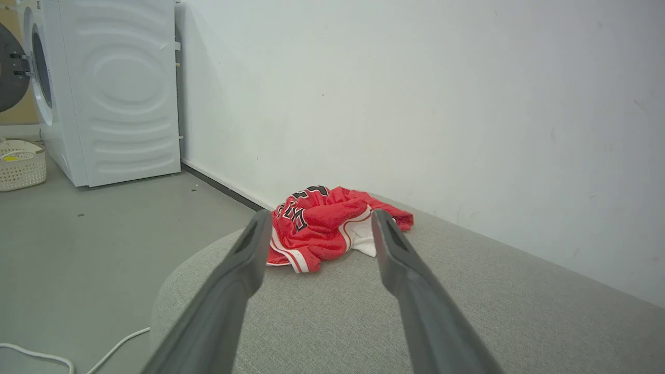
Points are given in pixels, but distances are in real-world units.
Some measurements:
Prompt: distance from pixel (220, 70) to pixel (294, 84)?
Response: ~471 mm.

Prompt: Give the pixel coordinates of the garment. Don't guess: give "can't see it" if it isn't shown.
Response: (322, 225)

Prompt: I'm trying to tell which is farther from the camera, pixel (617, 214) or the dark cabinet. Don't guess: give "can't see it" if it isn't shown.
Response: can't see it

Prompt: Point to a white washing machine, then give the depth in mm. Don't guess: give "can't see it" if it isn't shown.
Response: (115, 88), 1096 mm

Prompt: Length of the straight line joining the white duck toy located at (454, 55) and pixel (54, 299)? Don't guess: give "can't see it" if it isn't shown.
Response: can't see it

